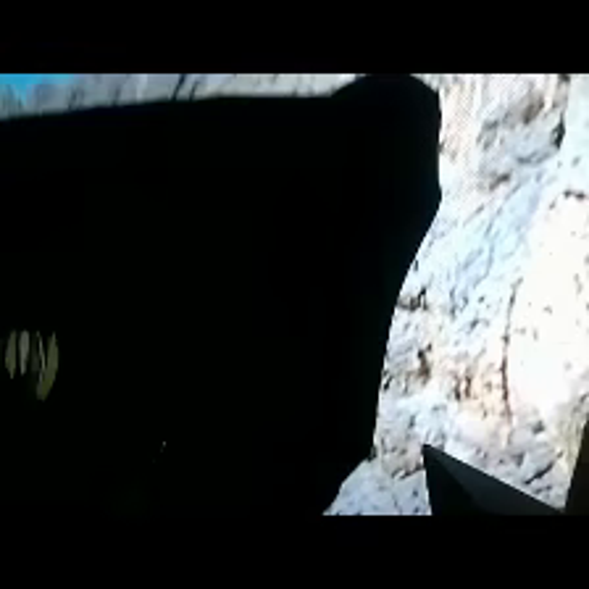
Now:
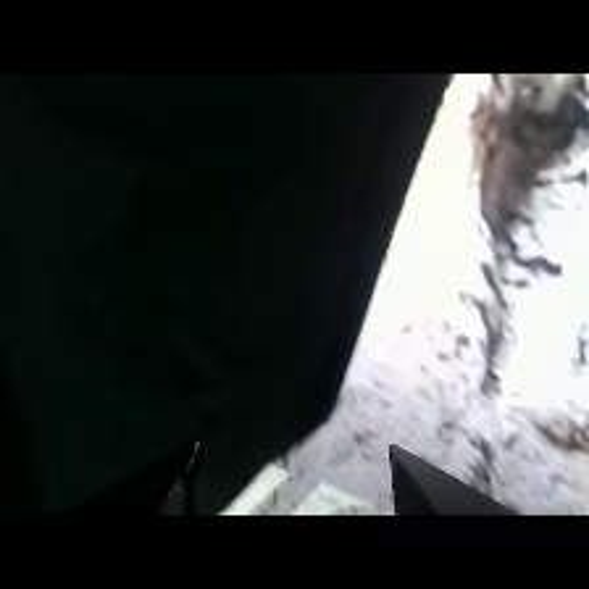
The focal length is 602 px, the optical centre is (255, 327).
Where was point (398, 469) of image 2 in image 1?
on the gripper
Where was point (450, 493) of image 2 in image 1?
on the gripper
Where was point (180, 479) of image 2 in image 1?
on the gripper
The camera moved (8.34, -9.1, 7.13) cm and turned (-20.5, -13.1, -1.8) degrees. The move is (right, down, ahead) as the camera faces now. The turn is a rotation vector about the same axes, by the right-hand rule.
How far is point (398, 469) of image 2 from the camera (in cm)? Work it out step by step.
In image 1: it moves with the camera, so can't triangulate
Depth by eye: about 17.9 cm
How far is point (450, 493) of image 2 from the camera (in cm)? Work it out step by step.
In image 1: it moves with the camera, so can't triangulate
Depth by eye: about 14.8 cm
